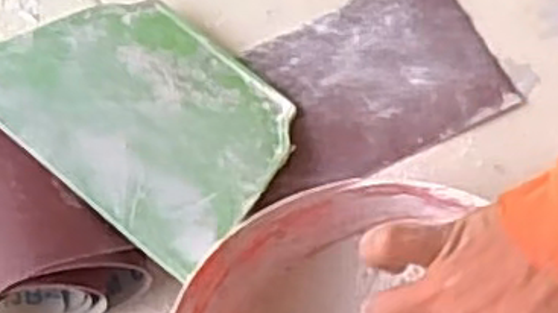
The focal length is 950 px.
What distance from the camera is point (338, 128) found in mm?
531

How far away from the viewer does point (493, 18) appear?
0.555 m

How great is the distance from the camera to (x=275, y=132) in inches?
20.40

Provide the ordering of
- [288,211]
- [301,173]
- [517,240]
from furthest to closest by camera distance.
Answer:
[301,173] > [288,211] > [517,240]

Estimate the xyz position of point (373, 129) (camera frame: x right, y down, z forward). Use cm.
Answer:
(5.3, -1.5, 53.0)

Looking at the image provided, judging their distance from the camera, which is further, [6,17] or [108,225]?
[6,17]

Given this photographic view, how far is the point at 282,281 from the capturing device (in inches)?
19.16

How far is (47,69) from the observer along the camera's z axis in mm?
505

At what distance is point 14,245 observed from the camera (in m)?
0.446

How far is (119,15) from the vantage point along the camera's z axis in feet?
1.777

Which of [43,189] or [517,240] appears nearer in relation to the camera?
[517,240]

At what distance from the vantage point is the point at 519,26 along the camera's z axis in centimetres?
55.2

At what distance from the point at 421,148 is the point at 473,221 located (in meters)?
0.120

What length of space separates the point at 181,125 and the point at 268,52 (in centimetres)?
7.9

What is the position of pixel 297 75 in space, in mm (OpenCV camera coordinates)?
(11, -47, 546)

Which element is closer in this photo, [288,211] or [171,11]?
[288,211]

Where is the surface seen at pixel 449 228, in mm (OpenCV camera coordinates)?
(74, 31, 409)

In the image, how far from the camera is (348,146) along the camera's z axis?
52.6 centimetres

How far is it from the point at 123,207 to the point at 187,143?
0.056 m

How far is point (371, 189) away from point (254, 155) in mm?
73

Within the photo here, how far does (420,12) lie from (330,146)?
0.097 metres

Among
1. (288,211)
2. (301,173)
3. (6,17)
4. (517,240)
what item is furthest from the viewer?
(6,17)

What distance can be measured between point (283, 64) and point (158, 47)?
0.236 ft
